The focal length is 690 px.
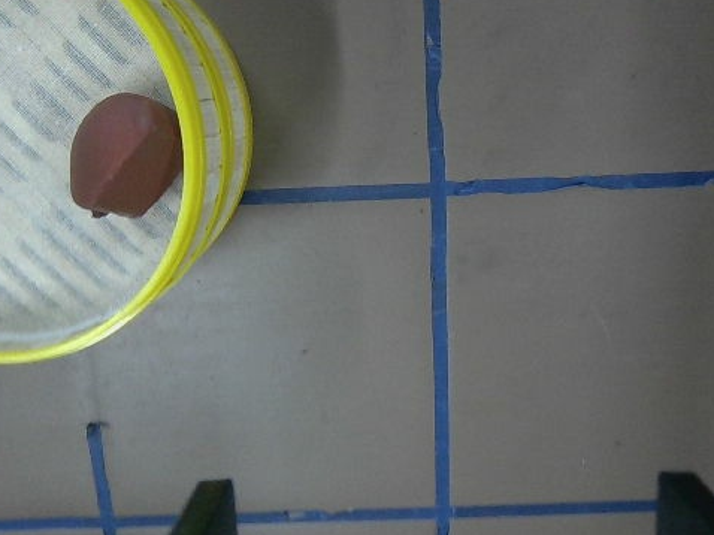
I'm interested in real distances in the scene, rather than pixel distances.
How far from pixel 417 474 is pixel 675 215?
0.254 metres

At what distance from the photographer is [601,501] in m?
0.501

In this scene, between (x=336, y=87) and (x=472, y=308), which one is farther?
(x=472, y=308)

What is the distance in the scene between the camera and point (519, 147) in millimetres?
435

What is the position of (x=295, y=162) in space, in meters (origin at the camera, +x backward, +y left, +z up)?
(-0.446, 0.040, 0.068)

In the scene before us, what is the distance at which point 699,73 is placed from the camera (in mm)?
415

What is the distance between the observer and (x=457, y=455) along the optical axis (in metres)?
0.496

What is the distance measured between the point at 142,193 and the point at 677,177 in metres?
0.327

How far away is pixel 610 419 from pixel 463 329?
12.4cm

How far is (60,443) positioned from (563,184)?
395mm

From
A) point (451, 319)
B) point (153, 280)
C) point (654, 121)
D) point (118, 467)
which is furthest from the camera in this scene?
point (118, 467)

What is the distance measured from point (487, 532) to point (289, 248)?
0.256 m

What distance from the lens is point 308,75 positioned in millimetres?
430

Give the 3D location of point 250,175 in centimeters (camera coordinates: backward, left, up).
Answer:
(-45.0, 6.9, 6.0)

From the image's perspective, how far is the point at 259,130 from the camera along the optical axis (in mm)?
441

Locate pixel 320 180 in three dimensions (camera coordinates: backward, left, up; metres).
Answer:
(-0.448, 0.024, 0.057)

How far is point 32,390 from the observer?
50.0 cm

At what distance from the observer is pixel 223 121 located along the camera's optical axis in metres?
0.371

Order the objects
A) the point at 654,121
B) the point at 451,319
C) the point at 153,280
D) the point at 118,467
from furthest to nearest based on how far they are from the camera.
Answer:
the point at 118,467, the point at 451,319, the point at 654,121, the point at 153,280

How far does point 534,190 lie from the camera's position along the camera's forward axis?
44.2cm

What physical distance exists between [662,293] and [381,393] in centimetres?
20.3

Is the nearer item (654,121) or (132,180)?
(132,180)

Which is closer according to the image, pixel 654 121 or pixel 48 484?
pixel 654 121
